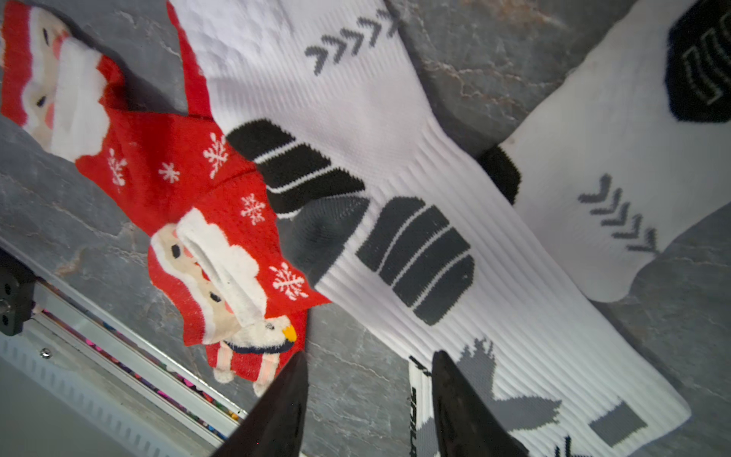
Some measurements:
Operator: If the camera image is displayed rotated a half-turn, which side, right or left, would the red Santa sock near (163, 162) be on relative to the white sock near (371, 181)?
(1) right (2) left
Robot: 1
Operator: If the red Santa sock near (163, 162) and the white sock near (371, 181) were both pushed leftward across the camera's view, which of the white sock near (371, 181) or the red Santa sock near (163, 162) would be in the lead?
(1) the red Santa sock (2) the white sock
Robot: 1
